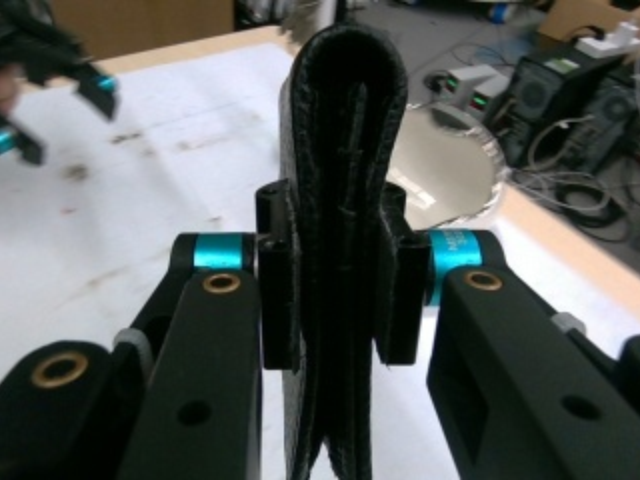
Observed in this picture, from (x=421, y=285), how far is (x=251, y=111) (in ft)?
1.584

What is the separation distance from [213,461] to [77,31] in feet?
6.796

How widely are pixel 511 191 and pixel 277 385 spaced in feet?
1.163

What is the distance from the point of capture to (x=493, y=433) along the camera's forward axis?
0.203ft

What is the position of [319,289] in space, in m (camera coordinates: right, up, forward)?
(0.000, -0.011, 0.094)

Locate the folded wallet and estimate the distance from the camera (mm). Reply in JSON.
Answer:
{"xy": [339, 151], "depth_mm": 91}

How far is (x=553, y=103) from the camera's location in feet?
4.638

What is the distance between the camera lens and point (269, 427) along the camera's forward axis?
0.281m

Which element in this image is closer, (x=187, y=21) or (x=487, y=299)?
(x=487, y=299)

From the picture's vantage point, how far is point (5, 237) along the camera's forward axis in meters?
0.357

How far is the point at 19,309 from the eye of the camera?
314 mm

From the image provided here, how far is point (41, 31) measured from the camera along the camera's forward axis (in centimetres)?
31.3

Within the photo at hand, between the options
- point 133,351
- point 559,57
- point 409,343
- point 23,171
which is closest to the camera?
point 133,351

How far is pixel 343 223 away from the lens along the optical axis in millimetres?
92

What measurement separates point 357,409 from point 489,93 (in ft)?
5.856

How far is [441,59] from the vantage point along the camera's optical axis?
2.199 m

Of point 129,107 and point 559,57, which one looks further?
point 559,57

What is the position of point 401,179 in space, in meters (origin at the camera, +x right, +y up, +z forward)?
(0.073, 0.055, 0.400)
